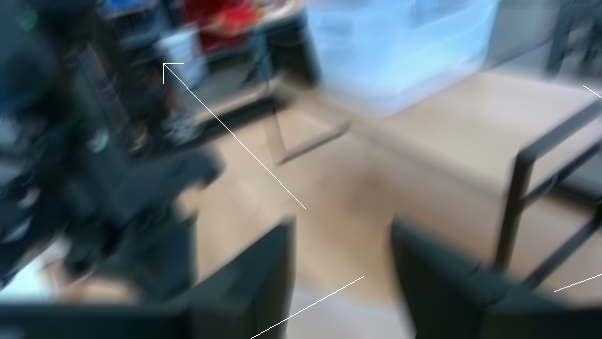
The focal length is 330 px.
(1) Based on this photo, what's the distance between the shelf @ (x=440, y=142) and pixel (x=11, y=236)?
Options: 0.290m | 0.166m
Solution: 0.290m
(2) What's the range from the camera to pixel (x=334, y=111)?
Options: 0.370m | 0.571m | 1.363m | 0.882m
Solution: 0.370m
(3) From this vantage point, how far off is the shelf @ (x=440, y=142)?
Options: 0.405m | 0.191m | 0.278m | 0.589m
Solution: 0.278m
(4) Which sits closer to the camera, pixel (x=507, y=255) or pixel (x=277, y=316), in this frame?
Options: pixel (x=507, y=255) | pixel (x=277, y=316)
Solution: pixel (x=277, y=316)
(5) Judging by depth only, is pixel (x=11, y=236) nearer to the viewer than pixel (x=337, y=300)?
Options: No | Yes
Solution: Yes
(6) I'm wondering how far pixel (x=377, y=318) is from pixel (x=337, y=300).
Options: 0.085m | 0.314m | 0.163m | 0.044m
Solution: 0.044m
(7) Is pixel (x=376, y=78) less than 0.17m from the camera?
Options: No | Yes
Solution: No
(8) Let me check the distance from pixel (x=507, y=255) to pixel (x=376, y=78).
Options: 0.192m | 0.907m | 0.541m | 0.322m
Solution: 0.192m
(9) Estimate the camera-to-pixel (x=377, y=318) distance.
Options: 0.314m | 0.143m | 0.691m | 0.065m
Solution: 0.314m
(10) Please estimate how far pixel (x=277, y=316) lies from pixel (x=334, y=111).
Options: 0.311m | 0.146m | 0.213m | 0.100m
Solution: 0.311m
